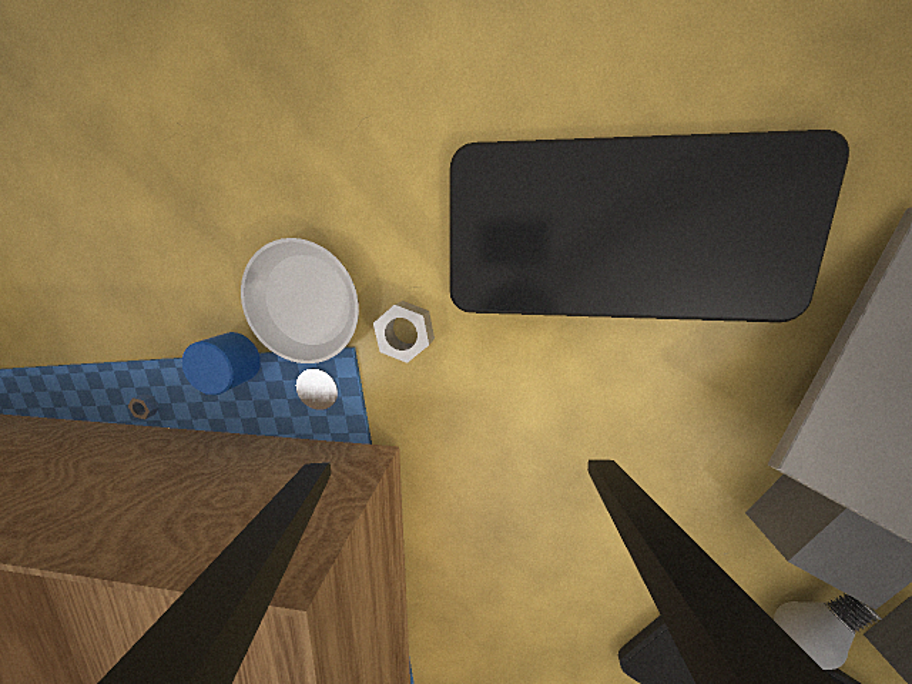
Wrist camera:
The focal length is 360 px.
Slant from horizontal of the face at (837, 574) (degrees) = 0
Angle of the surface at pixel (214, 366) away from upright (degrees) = 90
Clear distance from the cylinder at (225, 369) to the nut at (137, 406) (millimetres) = 54
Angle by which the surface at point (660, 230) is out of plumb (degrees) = 90
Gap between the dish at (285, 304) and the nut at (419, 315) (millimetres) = 8
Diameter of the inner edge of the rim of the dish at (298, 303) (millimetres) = 60
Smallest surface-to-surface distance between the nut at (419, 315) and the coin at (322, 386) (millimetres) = 37
